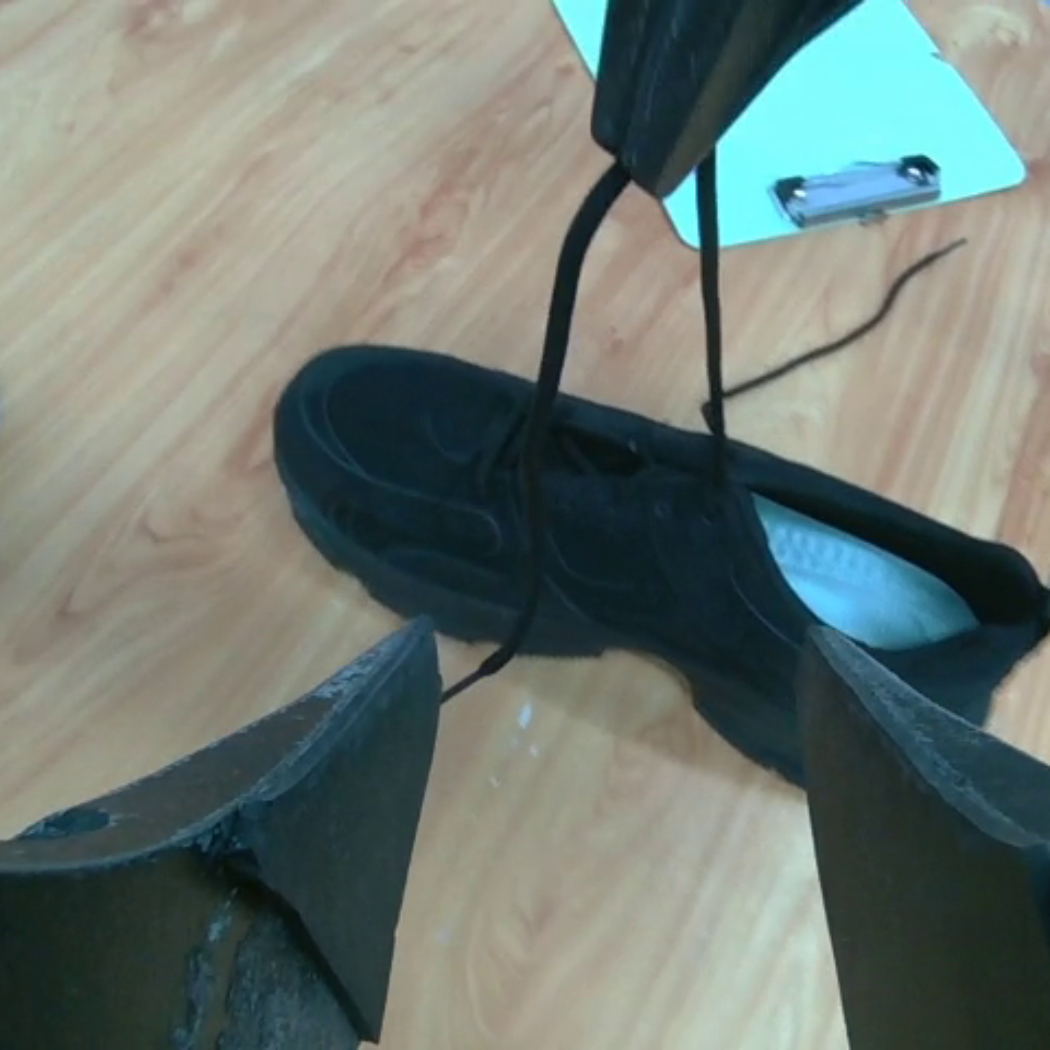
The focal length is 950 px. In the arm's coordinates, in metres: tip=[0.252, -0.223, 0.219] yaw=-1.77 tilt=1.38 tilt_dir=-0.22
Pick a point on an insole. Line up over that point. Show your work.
Insole: at (865, 589)
Where the gripper would land: (544, 857)
Offset right in the image: about 0.100 m
Offset up in the image: about 0.078 m
Image right, in the arm's axes = (cos(yaw), sin(yaw)) = (cos(-1.77), sin(-1.77)) = (-0.198, -0.980)
Image up, in the arm's axes = (-sin(yaw), cos(yaw)) = (0.980, -0.198)
Move = offset right * image right + offset up * image up = 0.100 * (-0.198, -0.980) + 0.078 * (0.980, -0.198) = (0.057, -0.113) m
New position = tip + move = (0.252, -0.223) + (0.057, -0.113) = (0.309, -0.336) m
Distance to move = sqrt(0.057^2 + (-0.113)^2) = 0.127 m
Lined up already (within 0.02 m)? 0.127 >= 0.02, so no
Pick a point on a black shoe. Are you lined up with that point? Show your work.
Black shoe: at (401, 421)
Where the gripper would land: (544, 857)
Offset right in the image: about -0.058 m
Offset up in the image: about 0.130 m
Image right, in the arm's axes = (cos(yaw), sin(yaw)) = (cos(-1.77), sin(-1.77)) = (-0.198, -0.980)
Image up, in the arm's axes = (-sin(yaw), cos(yaw)) = (0.980, -0.198)
Move = offset right * image right + offset up * image up = -0.058 * (-0.198, -0.980) + 0.130 * (0.980, -0.198) = (0.139, 0.031) m
New position = tip + move = (0.252, -0.223) + (0.139, 0.031) = (0.391, -0.192) m
Distance to move = sqrt(0.139^2 + 0.031^2) = 0.142 m
Lined up (within 0.02 m)? 0.142 >= 0.02, so no
